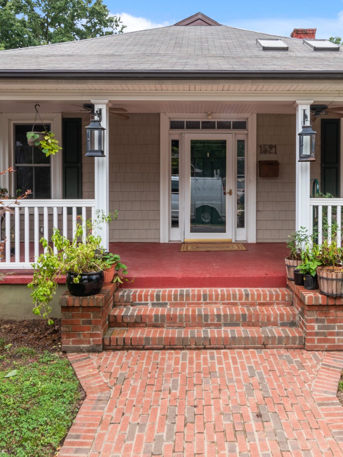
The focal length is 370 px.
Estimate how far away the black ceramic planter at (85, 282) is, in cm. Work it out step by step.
Edges: (66, 284), (103, 282)
Physical span ≈ 34.3 cm
Span in pixels = √((103 − 66)² + (284 − 282)²) = 37 px
Distance = focal length × physical span ÷ span in pixels = 370 × 34.3 ÷ 37 = 343.0 cm
